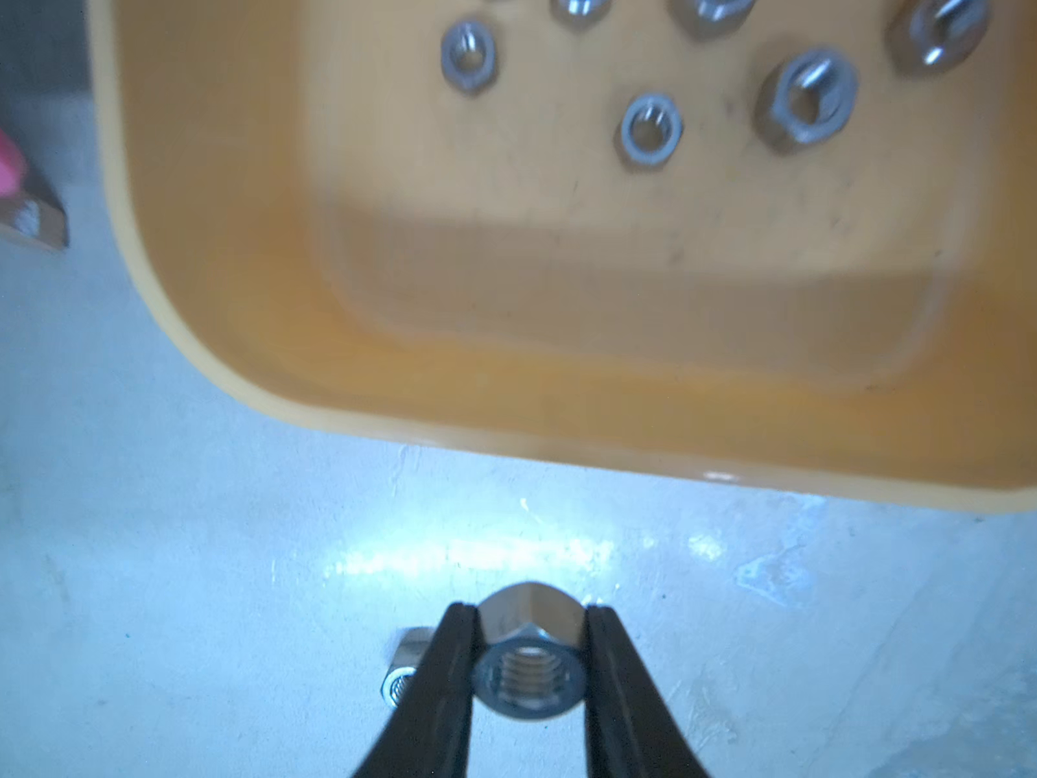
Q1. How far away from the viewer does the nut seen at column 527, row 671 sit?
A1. 3.4 inches from the camera.

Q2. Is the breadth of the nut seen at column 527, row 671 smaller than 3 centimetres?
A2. yes

